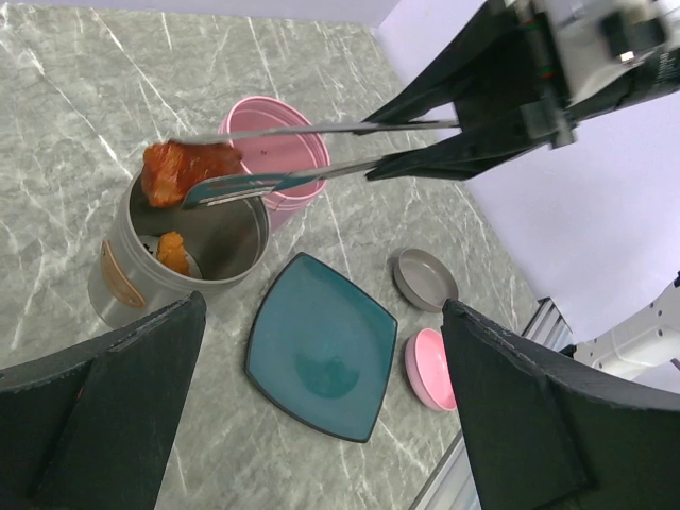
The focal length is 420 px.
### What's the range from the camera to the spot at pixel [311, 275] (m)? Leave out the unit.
0.509

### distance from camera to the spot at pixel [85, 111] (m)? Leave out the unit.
0.436

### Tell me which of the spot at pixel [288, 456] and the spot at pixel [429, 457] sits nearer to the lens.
spot at pixel [288, 456]

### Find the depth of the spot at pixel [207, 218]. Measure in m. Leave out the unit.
0.371

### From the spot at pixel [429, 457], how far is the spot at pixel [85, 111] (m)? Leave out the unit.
0.574

